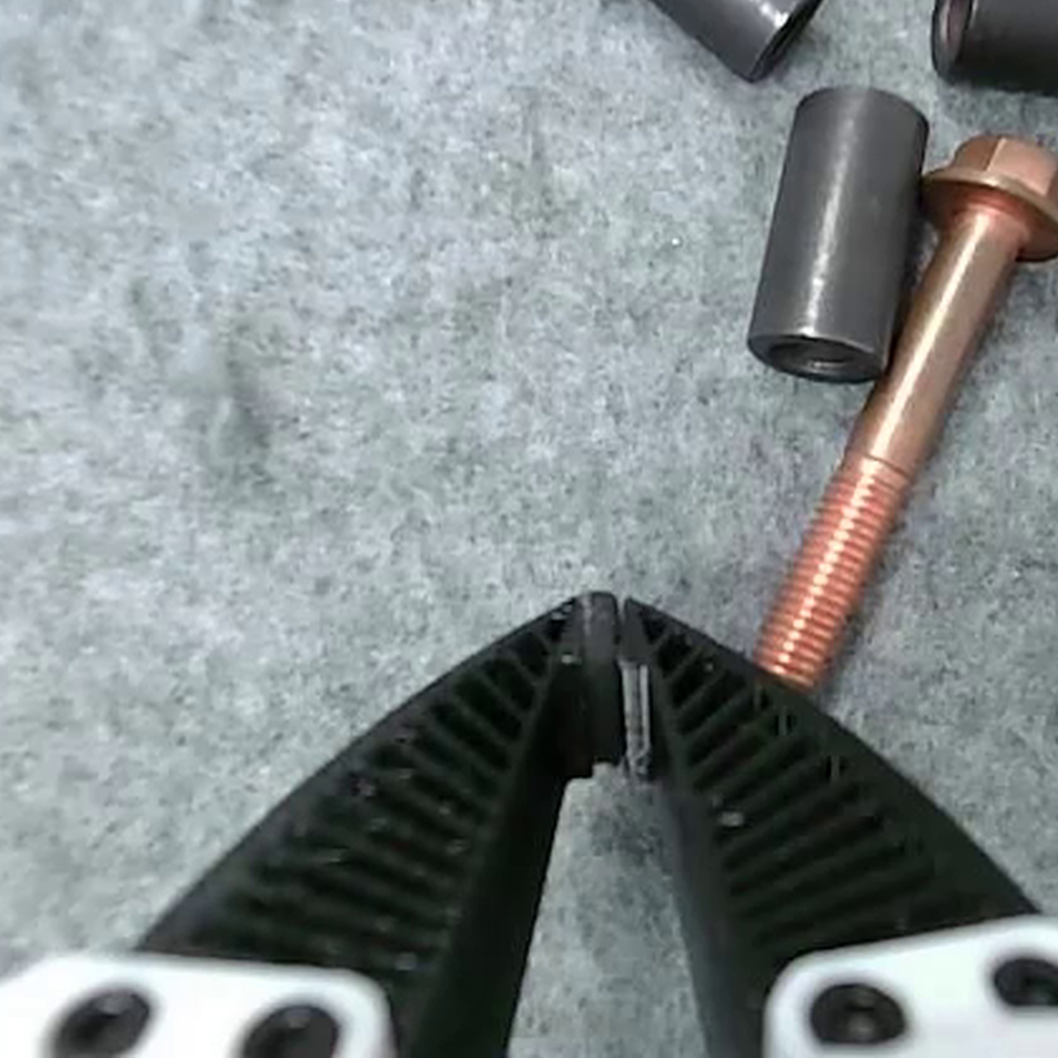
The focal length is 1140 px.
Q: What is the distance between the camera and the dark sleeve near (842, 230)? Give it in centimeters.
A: About 13.8 cm.
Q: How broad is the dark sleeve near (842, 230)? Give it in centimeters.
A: About 1.8 cm.
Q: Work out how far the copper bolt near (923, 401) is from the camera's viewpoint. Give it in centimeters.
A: About 14.4 cm.
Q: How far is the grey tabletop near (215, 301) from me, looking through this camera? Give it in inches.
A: About 5.9 in.
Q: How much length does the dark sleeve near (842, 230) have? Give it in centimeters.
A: About 3.6 cm.
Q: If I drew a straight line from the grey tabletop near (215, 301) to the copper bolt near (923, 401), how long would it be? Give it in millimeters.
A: About 92 mm.
